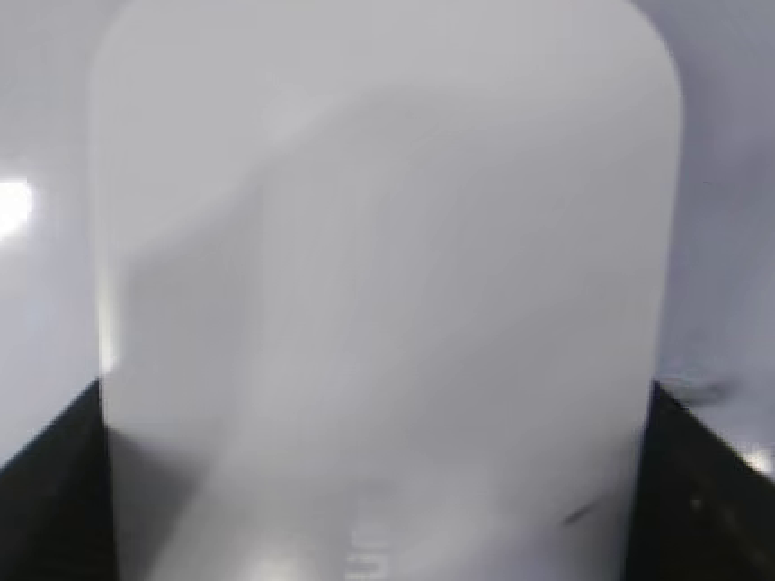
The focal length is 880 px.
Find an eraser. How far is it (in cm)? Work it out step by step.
Position in the image: (383, 288)
Edges: (99, 330), (657, 330)
Size in the image = 657 - 99 = 558 px
Real size ≈ 6.5 cm
Depth = focal length × real size / size in the image = 880 × 6.5 / 558 = 10.3 cm
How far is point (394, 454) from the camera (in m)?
0.11
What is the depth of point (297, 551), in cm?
10.9
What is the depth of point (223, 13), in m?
0.10
